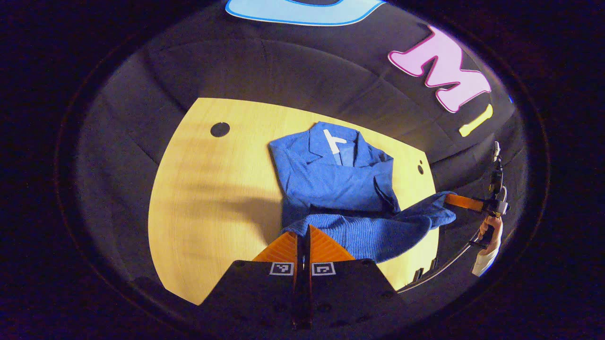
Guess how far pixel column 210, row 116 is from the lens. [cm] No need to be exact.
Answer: 39cm
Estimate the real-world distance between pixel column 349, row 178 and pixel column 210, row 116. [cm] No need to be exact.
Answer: 49cm
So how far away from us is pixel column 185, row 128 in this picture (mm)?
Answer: 356mm
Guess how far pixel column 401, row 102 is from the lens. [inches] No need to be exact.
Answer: 14in
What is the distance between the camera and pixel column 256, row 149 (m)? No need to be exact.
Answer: 0.40m
